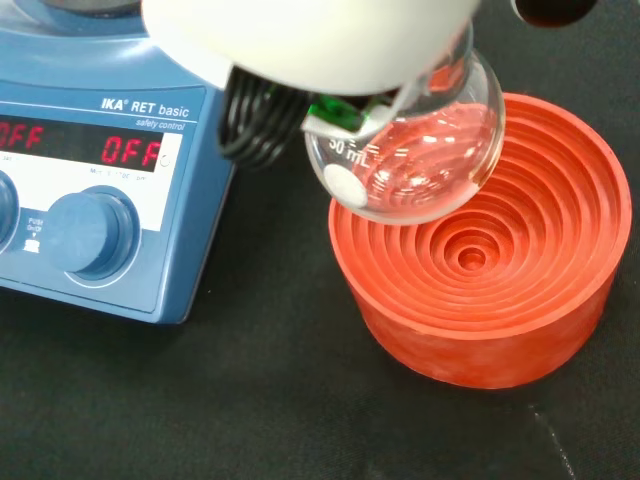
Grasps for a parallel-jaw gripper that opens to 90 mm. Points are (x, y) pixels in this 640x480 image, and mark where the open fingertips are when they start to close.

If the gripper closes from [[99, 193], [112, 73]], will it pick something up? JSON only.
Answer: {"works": false, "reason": "finger_hits_object"}

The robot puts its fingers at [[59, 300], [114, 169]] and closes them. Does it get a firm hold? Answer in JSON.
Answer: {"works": true}

